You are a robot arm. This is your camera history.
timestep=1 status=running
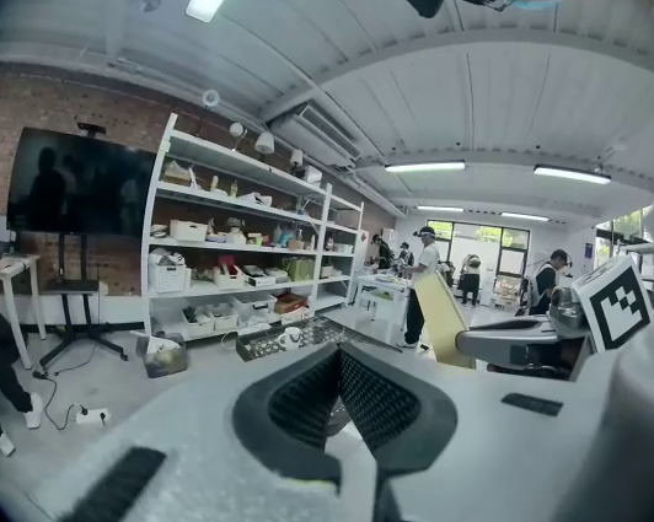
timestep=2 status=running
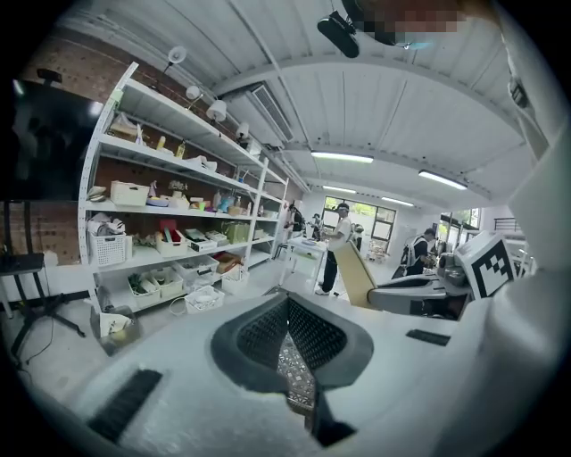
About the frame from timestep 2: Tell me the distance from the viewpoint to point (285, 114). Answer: 2.06 m.
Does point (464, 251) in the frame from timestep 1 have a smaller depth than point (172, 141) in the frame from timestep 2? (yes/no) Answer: No.
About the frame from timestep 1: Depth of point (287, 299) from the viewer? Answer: 2.71 m.
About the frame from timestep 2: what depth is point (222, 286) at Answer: 1.72 m.
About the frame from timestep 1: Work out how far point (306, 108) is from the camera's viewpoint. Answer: 1.83 m.
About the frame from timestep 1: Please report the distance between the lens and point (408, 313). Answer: 2.20 m.
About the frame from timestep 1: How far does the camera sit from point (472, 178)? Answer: 3.07 m.
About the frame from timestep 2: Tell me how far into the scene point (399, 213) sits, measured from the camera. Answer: 5.40 m.
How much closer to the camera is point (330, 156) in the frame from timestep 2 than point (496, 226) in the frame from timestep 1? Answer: 2.31 m.
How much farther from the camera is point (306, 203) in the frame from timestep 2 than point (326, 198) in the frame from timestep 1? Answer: 3.87 m.
